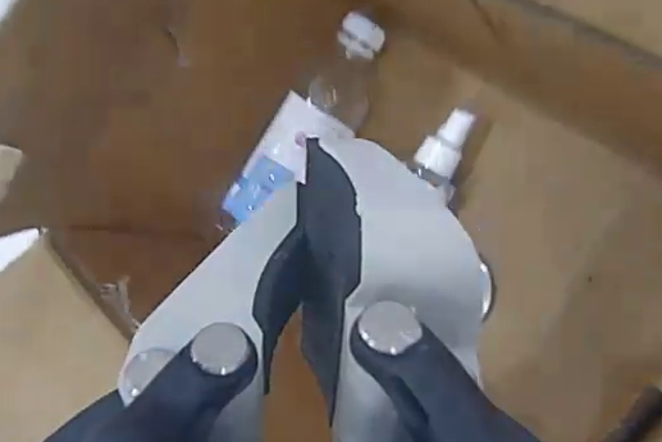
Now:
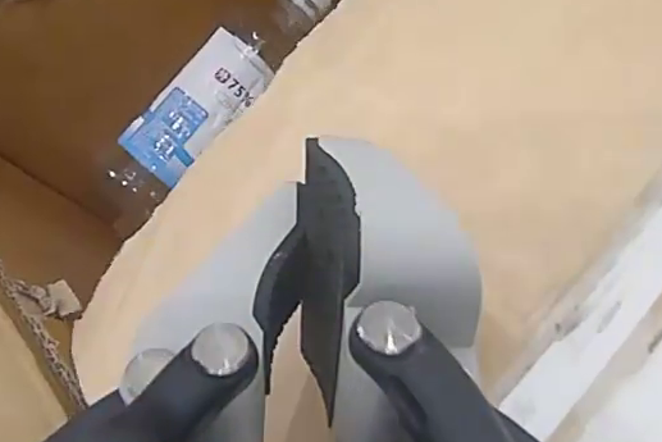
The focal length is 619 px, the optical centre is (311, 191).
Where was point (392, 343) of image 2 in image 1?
moved
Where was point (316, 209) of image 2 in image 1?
on the gripper
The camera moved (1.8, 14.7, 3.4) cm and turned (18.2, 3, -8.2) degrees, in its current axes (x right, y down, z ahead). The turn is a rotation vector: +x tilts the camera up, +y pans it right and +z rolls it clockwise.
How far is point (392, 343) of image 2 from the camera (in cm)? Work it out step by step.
Match in image 1: it moved, so can't triangulate
Depth ~ 8.3 cm
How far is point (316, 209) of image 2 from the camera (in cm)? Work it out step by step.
Match in image 1: it moves with the camera, so can't triangulate
Depth ~ 11.5 cm
